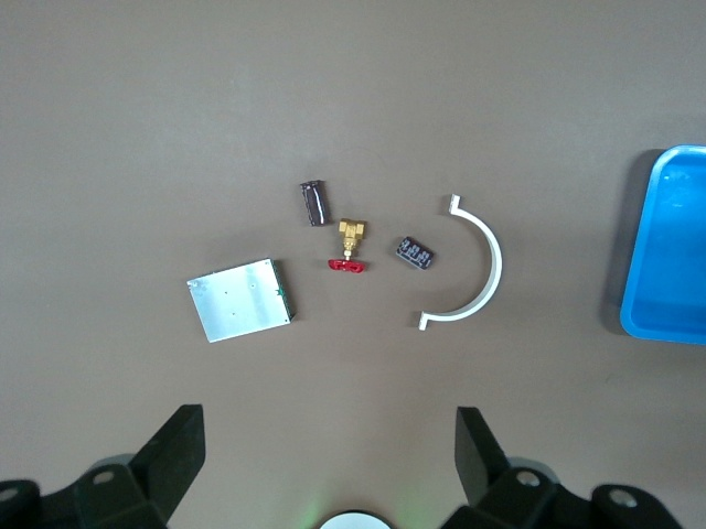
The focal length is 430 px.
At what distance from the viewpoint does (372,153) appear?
1.967 ft

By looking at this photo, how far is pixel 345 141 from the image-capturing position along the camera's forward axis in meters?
0.60

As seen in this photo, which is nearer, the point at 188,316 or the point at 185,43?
the point at 185,43

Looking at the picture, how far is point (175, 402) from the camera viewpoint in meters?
0.70

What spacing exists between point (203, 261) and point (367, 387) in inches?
12.59

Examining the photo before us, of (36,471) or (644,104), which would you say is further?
(36,471)

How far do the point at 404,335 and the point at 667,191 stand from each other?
41.7 centimetres

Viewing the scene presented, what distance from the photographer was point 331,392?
67.9 centimetres

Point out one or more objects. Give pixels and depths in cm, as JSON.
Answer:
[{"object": "capacitor", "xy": [317, 203], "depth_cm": 59.2}]

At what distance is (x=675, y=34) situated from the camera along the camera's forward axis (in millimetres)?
545

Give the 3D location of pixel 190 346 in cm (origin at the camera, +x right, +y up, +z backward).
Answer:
(-26.5, -12.3, -67.8)

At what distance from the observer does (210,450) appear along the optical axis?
0.71 m

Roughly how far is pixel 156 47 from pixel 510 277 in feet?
1.96

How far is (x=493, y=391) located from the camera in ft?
2.17

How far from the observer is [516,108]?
1.886ft

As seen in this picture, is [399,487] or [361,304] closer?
[361,304]

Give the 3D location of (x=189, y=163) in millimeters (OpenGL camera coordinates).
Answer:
(-243, 154, -619)

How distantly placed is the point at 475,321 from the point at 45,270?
0.67 metres
